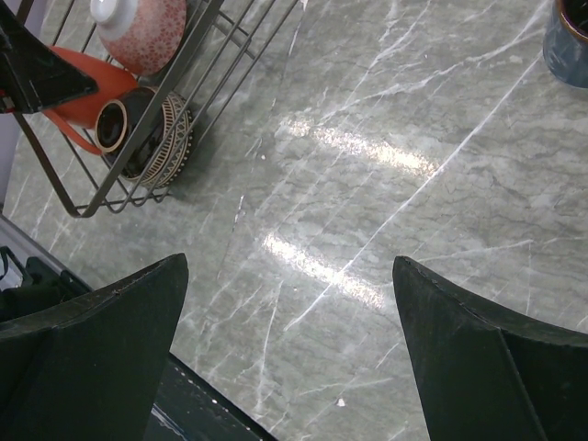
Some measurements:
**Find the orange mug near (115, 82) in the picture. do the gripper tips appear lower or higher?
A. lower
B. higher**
A

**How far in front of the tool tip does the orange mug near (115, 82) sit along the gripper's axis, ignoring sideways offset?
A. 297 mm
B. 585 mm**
A

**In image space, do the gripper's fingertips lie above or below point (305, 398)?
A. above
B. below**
A

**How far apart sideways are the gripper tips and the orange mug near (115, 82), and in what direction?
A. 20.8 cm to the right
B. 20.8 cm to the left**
B

